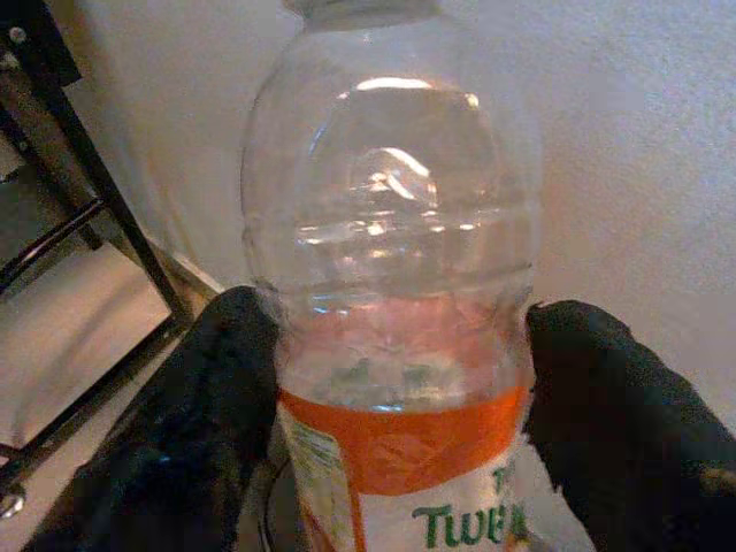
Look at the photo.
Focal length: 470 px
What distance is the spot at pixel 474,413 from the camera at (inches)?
3.0 inches

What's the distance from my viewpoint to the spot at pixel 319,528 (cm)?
8.4 centimetres

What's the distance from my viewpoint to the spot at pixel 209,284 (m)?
0.758 metres

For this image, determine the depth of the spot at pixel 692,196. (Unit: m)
0.175 metres

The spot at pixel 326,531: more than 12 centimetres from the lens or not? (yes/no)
No

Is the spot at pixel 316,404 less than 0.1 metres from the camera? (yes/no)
Yes

